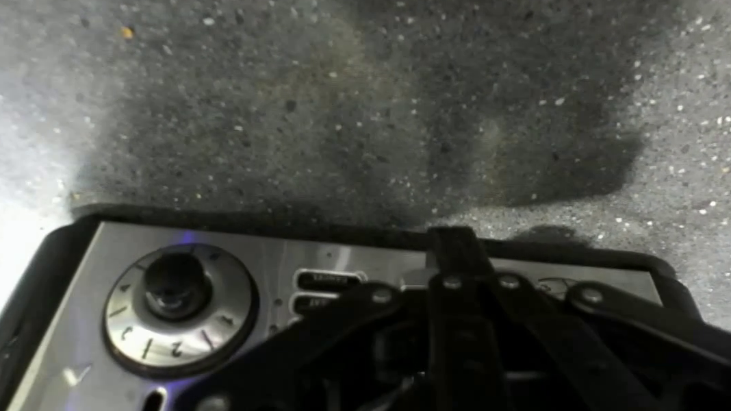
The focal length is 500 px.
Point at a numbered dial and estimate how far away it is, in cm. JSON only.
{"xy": [160, 342], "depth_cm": 15.7}
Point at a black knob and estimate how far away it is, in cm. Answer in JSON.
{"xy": [176, 280], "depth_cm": 16.0}
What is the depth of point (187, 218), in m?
0.210
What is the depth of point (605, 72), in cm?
15.3
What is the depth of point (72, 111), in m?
0.171
